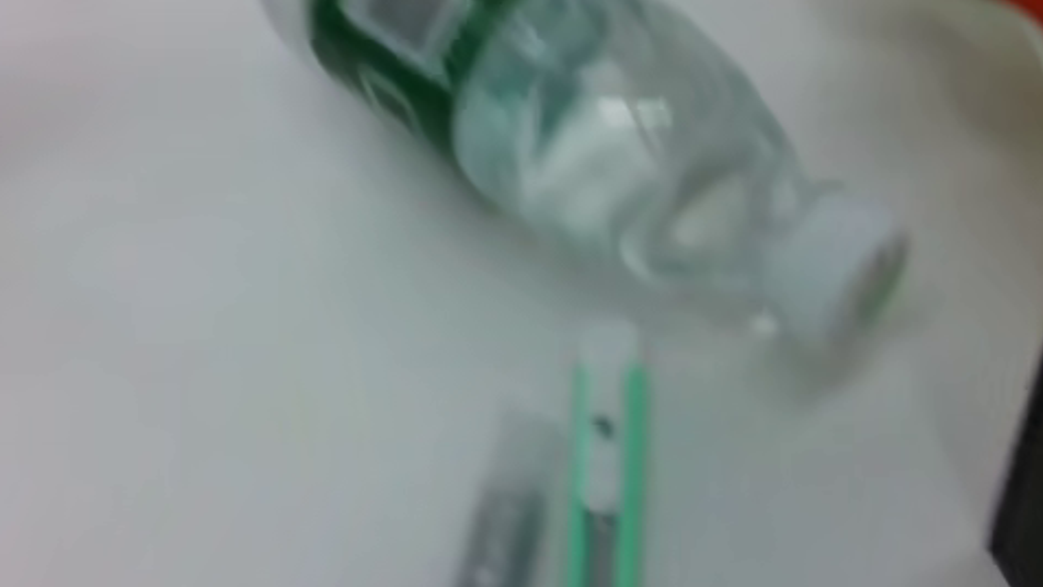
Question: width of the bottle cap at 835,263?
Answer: 3.2cm

